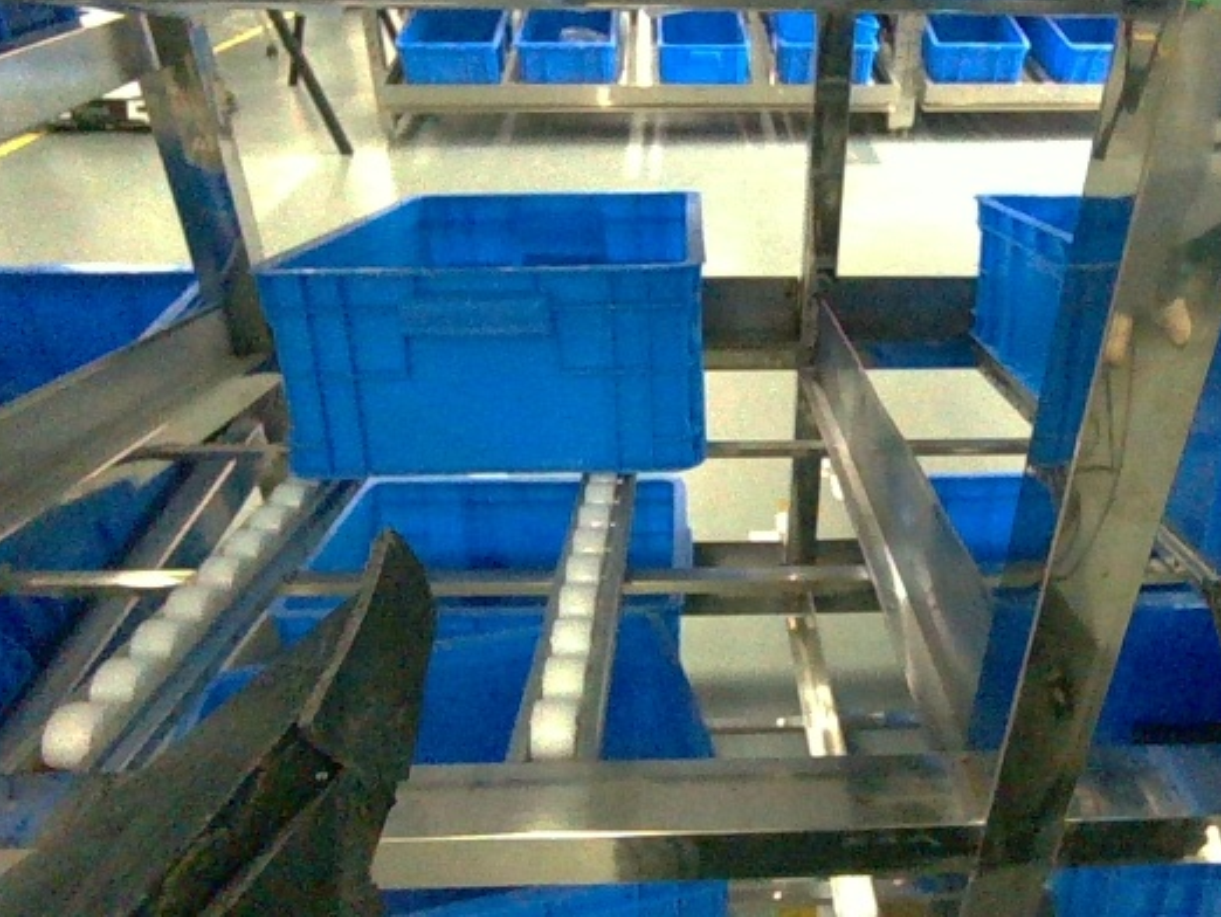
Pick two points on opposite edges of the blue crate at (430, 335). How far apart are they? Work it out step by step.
Physical size ≈ 30.0 cm
Edge pixels: (278, 338), (701, 331)
Apparent size = √((701 − 278)² + (338 − 331)²) = 423 px
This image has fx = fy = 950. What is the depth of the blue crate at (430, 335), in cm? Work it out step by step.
Depth = focal length × physical size / apparent size = 950 × 30.0 / 423 = 67.4 cm
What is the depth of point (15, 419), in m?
0.722
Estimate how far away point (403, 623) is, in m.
0.090
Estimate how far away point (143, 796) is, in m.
0.068
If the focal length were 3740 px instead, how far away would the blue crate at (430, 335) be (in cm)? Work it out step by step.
Depth = focal length × physical size / apparent size = 3740 × 30.0 / 423 = 265.2 cm
